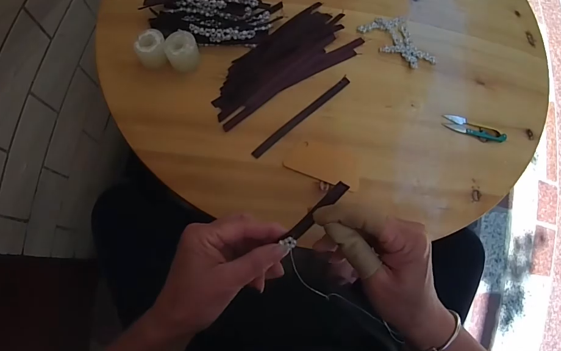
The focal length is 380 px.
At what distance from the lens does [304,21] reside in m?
0.50

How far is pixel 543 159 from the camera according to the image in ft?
3.41

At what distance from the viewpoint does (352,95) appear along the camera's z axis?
478mm

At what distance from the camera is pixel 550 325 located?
0.92m

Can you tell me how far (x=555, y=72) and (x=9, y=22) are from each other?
1.66m

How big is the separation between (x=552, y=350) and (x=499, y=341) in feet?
0.91

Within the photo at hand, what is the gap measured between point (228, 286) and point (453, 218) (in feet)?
1.05

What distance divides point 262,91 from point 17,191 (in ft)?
1.43

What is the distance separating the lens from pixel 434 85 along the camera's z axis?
19.39 inches

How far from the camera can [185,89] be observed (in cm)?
46.7

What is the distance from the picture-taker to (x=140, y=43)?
436 mm

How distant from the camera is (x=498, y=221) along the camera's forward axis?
976 mm

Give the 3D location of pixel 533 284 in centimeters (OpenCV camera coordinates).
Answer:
(79.3, 33.9, 94.0)

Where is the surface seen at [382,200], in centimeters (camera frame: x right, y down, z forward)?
(12.5, 3.0, 44.6)

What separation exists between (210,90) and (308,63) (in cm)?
13.4

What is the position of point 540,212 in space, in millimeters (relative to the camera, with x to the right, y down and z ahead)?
(840, 117, 994)

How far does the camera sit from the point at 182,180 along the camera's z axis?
1.460 ft

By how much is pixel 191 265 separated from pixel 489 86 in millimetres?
497

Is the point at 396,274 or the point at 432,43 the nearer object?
the point at 396,274
